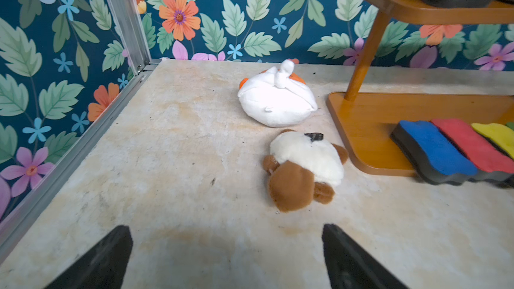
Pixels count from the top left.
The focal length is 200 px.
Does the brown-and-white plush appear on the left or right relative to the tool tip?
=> Right for the brown-and-white plush.
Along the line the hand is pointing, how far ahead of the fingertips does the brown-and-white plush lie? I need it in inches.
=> Approximately 3.9 inches.
